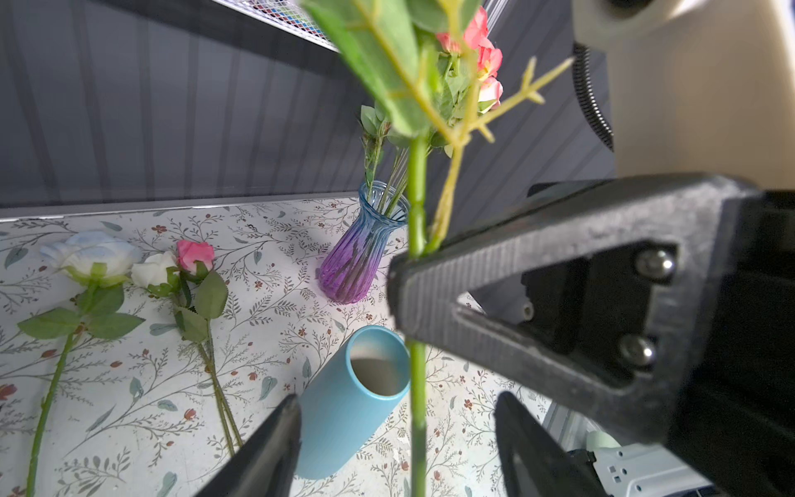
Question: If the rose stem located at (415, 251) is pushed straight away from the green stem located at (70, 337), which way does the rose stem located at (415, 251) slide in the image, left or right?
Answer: Right

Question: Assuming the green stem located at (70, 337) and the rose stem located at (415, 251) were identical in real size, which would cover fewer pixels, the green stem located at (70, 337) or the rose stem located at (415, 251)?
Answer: The green stem

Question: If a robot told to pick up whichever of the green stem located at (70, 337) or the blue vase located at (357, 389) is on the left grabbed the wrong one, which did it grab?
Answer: The blue vase

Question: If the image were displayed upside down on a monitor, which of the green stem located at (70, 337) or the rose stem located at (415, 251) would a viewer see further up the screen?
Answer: The green stem

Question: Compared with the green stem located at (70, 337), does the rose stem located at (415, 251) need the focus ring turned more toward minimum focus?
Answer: Yes

